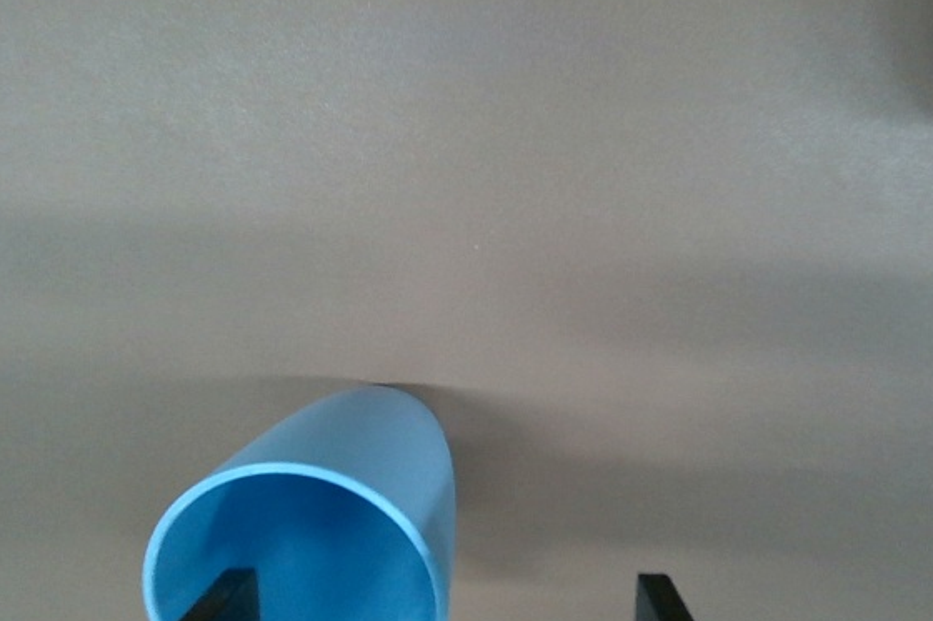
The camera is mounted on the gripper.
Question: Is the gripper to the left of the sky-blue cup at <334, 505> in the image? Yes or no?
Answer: no

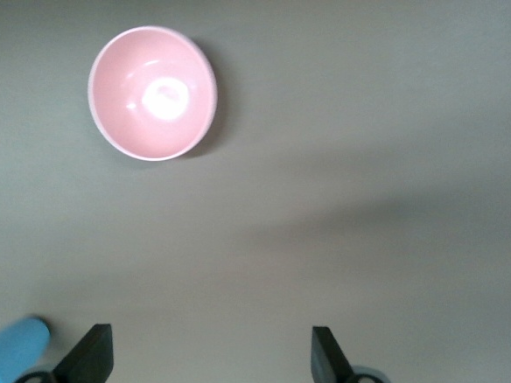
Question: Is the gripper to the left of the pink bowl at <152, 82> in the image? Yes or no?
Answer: no

